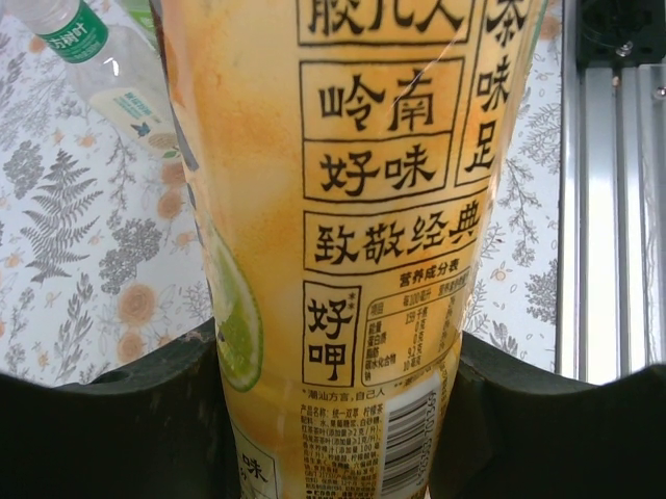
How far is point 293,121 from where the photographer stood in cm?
5.2

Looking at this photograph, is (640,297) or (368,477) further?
(640,297)

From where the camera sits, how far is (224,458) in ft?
0.314

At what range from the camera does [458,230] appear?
65 millimetres

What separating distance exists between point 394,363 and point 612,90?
0.418m

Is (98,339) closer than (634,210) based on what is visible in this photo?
No

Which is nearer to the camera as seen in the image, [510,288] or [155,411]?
[155,411]

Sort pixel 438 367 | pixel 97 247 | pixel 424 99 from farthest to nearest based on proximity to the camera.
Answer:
pixel 97 247 > pixel 438 367 > pixel 424 99

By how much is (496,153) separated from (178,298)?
0.378 m

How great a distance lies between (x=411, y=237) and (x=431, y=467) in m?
0.066

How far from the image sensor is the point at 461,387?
0.272ft

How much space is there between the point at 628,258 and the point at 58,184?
0.572 m

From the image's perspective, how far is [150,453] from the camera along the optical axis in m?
0.064

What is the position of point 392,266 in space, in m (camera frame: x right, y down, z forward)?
(0.010, 0.003, 0.063)

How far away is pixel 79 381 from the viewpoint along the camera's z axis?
0.391 meters

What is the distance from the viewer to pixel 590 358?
31.4 centimetres

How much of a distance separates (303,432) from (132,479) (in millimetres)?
30

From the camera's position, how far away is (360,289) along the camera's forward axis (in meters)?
0.064

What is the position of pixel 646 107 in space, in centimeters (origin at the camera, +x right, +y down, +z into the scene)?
(28.0, -12.6, 35.6)

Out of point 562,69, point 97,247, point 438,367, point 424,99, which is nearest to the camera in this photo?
point 424,99

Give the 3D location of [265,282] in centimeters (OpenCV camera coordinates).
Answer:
(-1.0, 0.5, 6.5)

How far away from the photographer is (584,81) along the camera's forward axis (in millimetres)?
374

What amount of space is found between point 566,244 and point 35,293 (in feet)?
1.703
